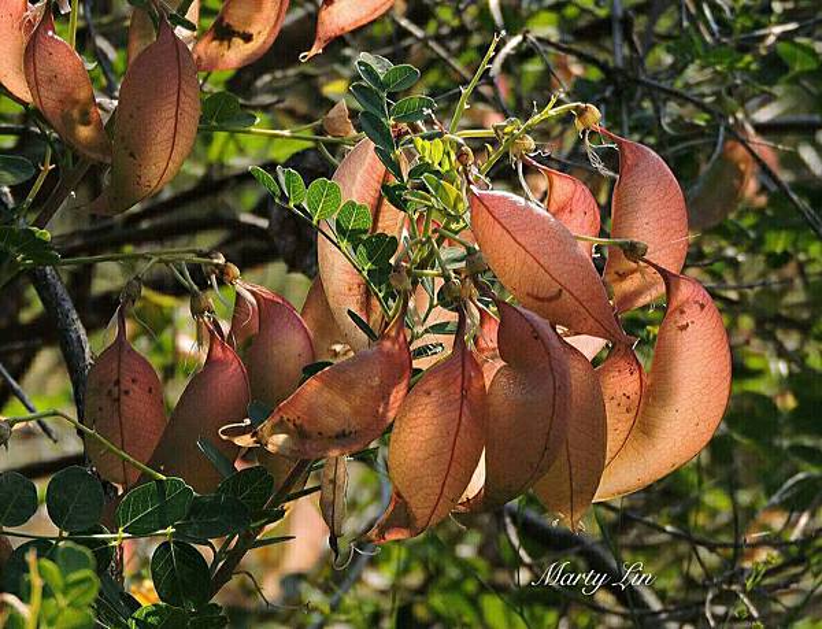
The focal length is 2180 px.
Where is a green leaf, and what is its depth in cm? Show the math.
Position in the image: (154, 506)
Edge pixels: (115, 521), (193, 491)
Size in the image = √((193 - 115)² + (521 - 491)²) = 84 px
Actual size ≈ 2.2 cm
Distance = focal length × actual size / size in the image = 2180 × 2.2 / 84 = 57.1 cm
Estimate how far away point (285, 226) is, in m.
0.91
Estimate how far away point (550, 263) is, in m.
0.56
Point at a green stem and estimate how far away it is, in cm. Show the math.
Position in the image: (141, 256)
Edge pixels: (50, 265), (210, 258)
Size in the image = √((210 - 50)² + (265 - 258)²) = 160 px
Actual size ≈ 4.6 cm
Distance = focal length × actual size / size in the image = 2180 × 4.6 / 160 = 62.7 cm
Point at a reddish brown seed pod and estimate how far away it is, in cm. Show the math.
Position in the image: (670, 393)
Edge pixels: (629, 492), (708, 295)
Size in the image = √((708 - 629)² + (492 - 295)²) = 212 px
Actual size ≈ 5.8 cm
Distance = focal length × actual size / size in the image = 2180 × 5.8 / 212 = 59.6 cm
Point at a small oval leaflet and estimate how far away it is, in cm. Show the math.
Position in the image: (74, 499)
Edge pixels: (73, 466), (76, 531)
Size in the image = √((76 - 73)² + (531 - 466)²) = 65 px
Actual size ≈ 1.7 cm
Distance = focal length × actual size / size in the image = 2180 × 1.7 / 65 = 57.0 cm
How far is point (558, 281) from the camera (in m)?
0.56
